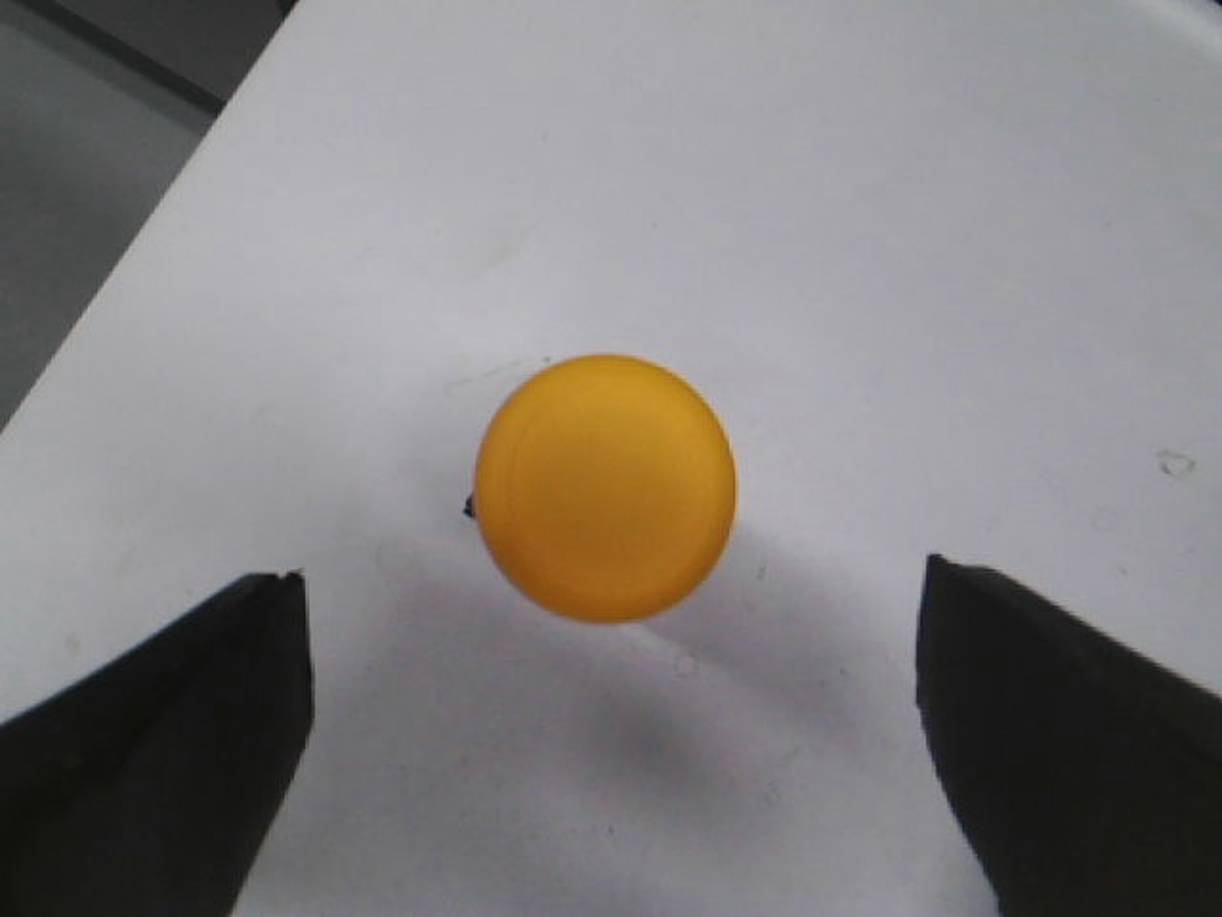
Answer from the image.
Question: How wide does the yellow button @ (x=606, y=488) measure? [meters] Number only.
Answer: 0.038

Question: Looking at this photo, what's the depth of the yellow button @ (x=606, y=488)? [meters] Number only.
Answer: 0.135

